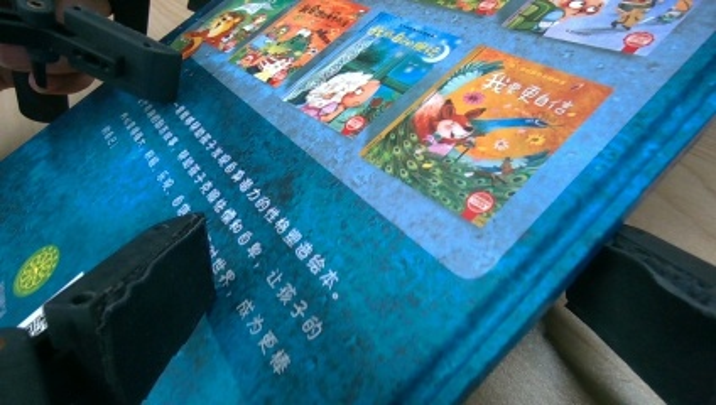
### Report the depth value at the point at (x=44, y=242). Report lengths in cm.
Maybe 12.4 centimetres.

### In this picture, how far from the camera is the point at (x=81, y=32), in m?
0.137 metres.

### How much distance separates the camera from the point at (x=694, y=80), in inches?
It's 3.0 inches away.

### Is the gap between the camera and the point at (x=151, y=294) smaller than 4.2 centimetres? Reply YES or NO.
NO

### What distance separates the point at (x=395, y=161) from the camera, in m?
I'd estimate 0.090 metres.

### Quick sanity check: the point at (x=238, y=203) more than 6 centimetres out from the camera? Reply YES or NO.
YES

